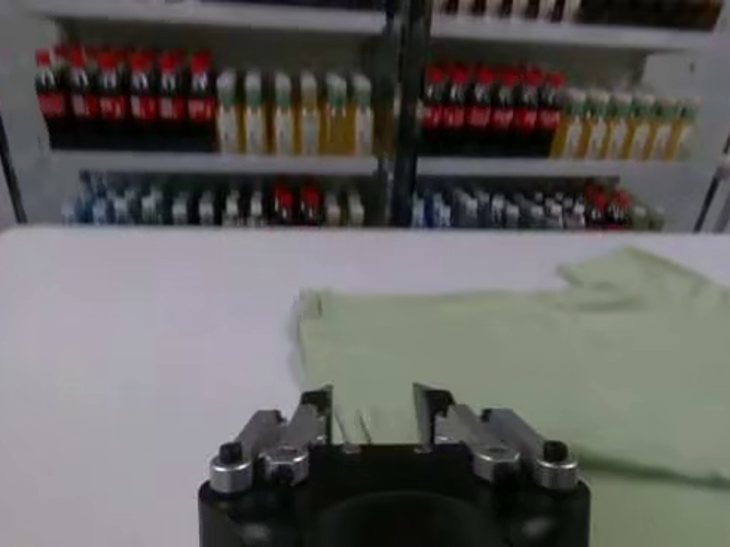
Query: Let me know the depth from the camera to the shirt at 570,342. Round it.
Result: 19 inches
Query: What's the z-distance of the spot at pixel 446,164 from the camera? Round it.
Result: 55 inches
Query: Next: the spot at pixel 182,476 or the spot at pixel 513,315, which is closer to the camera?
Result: the spot at pixel 182,476
